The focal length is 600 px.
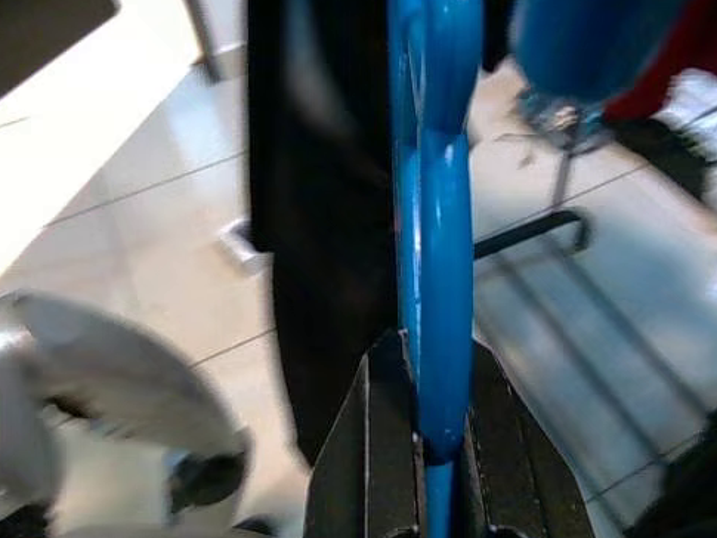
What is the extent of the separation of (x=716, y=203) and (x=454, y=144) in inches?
50.12

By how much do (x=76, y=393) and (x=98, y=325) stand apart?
0.189 ft

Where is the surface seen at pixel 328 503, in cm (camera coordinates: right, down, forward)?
(-0.3, 2.7, 7.0)

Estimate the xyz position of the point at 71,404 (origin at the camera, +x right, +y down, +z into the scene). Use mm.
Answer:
(-235, 111, 496)

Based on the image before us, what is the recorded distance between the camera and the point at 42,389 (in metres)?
0.465

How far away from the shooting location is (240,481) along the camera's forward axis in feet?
2.352

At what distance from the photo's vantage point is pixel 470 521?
0.226 feet

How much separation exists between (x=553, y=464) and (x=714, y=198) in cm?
127.8

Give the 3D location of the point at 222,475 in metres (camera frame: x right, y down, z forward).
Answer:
(-0.157, 0.238, 0.697)

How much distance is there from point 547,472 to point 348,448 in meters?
0.024

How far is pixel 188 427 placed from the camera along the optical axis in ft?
2.011

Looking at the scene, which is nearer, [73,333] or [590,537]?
[590,537]

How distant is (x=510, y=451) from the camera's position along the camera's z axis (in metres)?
0.073

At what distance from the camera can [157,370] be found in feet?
1.811

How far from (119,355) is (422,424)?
1.613 ft

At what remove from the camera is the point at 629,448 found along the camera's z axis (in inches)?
33.65

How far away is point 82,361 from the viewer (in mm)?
484

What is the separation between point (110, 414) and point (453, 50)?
538 mm

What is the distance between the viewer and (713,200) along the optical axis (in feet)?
3.754
